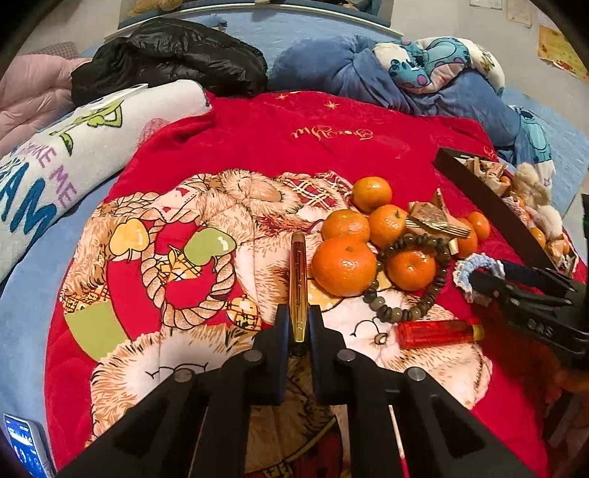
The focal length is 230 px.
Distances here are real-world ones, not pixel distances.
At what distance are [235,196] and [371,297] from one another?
14.8cm

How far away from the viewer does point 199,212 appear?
6.82 inches

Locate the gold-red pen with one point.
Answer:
(298,279)

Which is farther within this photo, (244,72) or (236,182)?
(244,72)

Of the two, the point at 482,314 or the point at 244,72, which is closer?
the point at 482,314

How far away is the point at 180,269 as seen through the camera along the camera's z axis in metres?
0.139

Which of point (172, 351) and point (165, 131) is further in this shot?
point (165, 131)

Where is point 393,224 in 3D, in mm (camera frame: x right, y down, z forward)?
(80, -12, 173)

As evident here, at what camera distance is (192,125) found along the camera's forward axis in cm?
30.4

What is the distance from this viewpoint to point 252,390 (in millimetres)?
61

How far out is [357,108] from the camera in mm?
496

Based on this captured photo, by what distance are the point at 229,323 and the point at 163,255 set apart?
2.72 inches

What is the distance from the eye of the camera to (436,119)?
57.5 centimetres

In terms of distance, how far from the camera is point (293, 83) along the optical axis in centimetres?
59.9

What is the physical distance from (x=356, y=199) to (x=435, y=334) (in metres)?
0.140

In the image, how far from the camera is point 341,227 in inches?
6.73

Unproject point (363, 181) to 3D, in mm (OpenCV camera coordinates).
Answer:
(65, -55, 205)

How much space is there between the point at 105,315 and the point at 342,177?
10.38 inches
